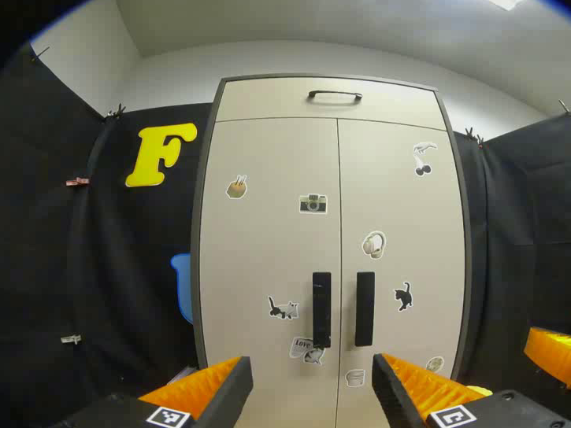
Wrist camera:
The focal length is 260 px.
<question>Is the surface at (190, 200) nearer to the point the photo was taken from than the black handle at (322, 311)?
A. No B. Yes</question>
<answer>A.</answer>
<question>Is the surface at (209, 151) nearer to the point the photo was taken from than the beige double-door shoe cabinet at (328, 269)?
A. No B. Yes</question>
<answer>A.</answer>
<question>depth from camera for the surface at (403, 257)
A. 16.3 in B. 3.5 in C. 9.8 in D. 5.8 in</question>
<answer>A.</answer>
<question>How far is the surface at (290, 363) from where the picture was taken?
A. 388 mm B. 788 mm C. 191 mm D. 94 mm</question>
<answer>A.</answer>
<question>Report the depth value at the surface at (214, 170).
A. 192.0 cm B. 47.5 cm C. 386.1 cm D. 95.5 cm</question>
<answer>B.</answer>
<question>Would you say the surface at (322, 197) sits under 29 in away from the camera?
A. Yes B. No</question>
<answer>A.</answer>
